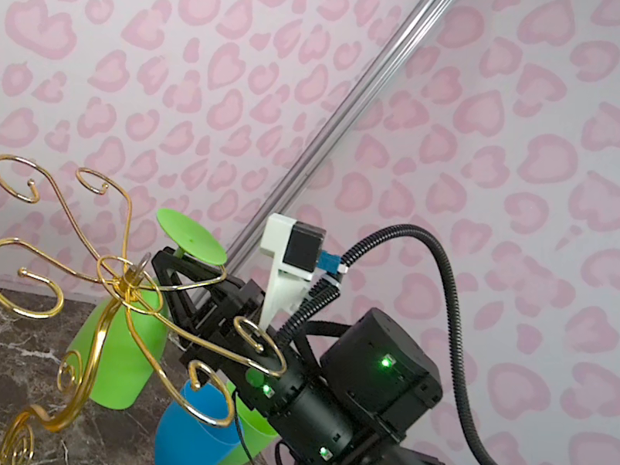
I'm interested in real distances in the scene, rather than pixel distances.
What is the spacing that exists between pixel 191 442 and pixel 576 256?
1.938 feet

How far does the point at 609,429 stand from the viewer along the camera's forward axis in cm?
84.5

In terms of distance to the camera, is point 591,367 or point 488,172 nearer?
point 591,367

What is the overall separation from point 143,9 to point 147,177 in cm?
27.3

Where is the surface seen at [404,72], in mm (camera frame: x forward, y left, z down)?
(1041, -156, -276)

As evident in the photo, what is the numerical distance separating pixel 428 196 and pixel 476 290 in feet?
0.510

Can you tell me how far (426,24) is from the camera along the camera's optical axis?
1.019m

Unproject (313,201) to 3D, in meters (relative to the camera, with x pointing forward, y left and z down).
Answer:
(1.083, 0.003, -0.059)

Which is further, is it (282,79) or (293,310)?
(282,79)

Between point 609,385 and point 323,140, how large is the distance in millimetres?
521

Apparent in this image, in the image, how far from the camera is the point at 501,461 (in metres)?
0.884

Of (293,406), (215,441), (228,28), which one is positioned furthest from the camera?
(228,28)

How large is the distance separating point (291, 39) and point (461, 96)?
30.1 centimetres

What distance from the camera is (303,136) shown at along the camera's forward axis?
41.16 inches

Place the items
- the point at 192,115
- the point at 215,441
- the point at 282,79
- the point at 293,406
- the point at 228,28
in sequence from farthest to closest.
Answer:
1. the point at 282,79
2. the point at 192,115
3. the point at 228,28
4. the point at 215,441
5. the point at 293,406

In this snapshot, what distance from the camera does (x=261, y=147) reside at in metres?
0.986

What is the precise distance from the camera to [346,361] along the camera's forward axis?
0.452m

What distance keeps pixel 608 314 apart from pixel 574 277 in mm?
54

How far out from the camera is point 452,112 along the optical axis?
99.7 centimetres

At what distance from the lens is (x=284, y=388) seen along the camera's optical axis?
0.448 meters

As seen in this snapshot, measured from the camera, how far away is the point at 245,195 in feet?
3.411

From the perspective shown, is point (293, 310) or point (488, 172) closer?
point (293, 310)

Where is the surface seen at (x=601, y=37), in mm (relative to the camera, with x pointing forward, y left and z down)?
(923, -392, -270)
